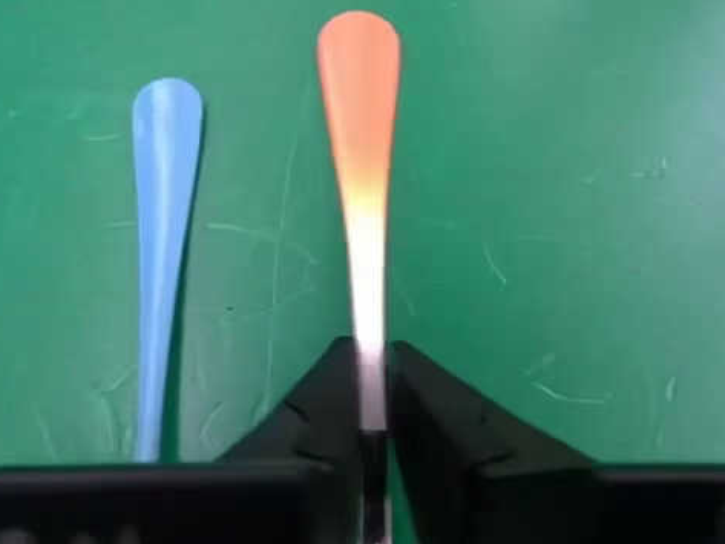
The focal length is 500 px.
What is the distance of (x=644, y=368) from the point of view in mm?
110

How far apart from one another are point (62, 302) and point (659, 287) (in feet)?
0.430

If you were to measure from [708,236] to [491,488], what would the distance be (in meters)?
0.100

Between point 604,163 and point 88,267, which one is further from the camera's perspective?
point 604,163

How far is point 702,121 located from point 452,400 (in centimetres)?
10.8

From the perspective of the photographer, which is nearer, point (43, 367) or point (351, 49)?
point (43, 367)

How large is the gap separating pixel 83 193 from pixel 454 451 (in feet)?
0.309

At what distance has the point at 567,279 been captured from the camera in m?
0.114

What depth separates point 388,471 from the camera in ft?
0.307

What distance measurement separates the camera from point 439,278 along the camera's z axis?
0.111m

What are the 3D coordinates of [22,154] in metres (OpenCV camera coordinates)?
(-0.078, -0.027, 0.107)

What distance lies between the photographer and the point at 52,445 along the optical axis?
9.1 centimetres

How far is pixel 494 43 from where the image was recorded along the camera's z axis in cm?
13.2

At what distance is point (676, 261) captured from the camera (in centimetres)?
11.9

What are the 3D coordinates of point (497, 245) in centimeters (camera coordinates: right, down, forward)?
(3.0, -0.6, 11.5)

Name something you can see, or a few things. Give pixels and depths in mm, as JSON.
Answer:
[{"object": "orange-handled spoon", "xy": [359, 150], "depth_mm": 116}, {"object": "blue-handled spoon", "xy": [160, 241], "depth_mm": 104}]

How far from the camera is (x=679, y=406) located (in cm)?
10.9
